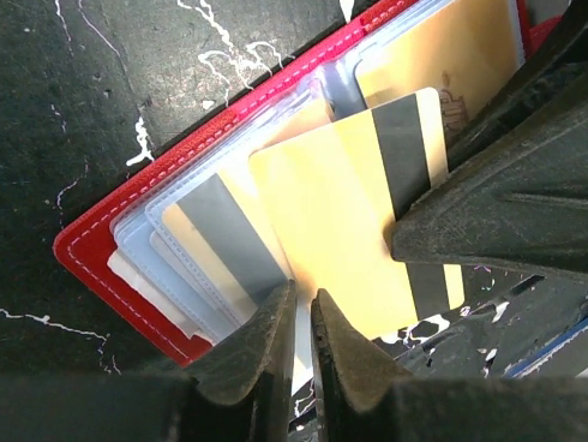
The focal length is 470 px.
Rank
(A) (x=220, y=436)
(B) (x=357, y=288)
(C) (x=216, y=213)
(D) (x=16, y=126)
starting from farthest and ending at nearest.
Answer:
(B) (x=357, y=288)
(C) (x=216, y=213)
(D) (x=16, y=126)
(A) (x=220, y=436)

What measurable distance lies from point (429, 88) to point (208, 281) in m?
0.08

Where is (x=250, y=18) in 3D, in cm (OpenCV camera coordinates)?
(-1.1, -5.1, 12.0)

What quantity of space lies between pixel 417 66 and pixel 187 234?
81 millimetres

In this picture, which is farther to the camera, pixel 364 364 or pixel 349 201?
pixel 349 201

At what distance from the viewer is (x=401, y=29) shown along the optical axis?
131mm

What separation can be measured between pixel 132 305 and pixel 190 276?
0.02 metres

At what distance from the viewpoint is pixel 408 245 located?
0.455 ft

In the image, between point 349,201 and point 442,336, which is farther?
point 442,336

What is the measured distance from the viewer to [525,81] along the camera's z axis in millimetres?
132

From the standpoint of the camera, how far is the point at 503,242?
133 millimetres

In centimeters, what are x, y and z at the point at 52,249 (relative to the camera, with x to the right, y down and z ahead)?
(-6.1, 0.7, 12.0)

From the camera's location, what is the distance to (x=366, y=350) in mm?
91

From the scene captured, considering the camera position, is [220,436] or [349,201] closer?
[220,436]

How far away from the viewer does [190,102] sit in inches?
4.79

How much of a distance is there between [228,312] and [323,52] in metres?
0.08

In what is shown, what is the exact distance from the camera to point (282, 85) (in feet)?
0.41

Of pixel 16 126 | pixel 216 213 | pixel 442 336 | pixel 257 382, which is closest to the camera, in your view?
pixel 257 382

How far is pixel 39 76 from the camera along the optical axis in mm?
104

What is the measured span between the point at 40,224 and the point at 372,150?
88mm

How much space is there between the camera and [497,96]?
0.456 feet

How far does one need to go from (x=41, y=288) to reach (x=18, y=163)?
34mm

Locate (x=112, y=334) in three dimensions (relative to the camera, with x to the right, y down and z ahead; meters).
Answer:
(-0.054, 0.034, 0.139)
